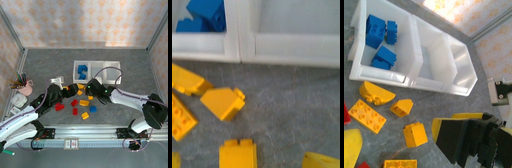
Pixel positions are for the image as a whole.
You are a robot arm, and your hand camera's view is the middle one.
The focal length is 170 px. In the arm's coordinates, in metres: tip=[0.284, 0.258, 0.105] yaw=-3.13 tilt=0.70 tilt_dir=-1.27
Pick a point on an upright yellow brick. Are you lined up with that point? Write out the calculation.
Upright yellow brick: pixel (238, 165)
Going straight down, the gripper lands at: (258, 149)
Gap right in the picture ≈ -0.016 m
Gap up in the picture ≈ -0.013 m
Picture right, in the arm's axes = (cos(yaw), sin(yaw)) = (cos(-3.13), sin(-3.13)) = (-1.000, -0.012)
Picture up, in the arm's axes = (-sin(yaw), cos(yaw)) = (0.012, -1.000)
Move = gap right × picture right + gap up × picture up = -0.016 × (-1.000, -0.012) + (-0.013) × (0.012, -1.000) = (0.016, 0.013) m
Target = tip + move = (0.284, 0.258) + (0.016, 0.013) = (0.300, 0.271) m
Distance to move = √(0.016² + 0.013²) = 0.021 m
Lined up (within 0.02 m)? 0.021 ≥ 0.02, so no
